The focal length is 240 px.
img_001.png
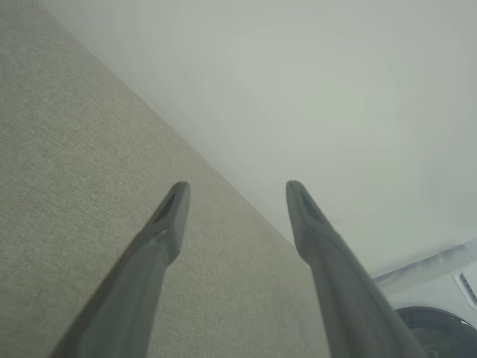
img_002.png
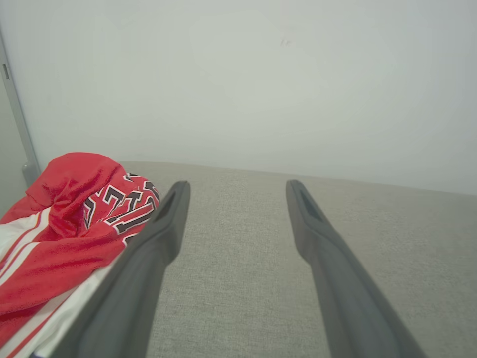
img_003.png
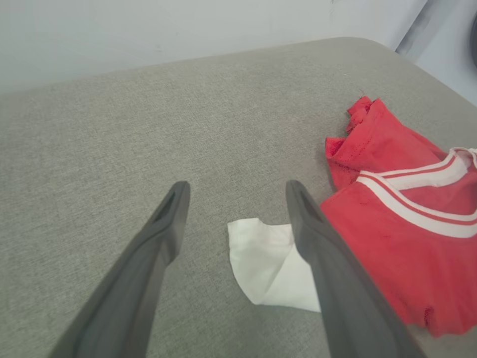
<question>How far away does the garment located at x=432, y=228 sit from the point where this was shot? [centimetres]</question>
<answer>17.7 cm.</answer>
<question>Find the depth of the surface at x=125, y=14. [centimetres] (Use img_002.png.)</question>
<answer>55.2 cm.</answer>
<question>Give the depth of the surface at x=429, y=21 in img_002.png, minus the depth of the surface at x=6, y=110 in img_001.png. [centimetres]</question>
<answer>29.3 cm.</answer>
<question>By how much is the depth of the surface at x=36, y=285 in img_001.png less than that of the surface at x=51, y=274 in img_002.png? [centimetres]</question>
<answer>5.6 cm.</answer>
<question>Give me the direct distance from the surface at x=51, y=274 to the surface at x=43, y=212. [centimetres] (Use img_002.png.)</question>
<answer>13.7 cm.</answer>
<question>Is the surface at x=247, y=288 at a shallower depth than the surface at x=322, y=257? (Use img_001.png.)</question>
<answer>No.</answer>
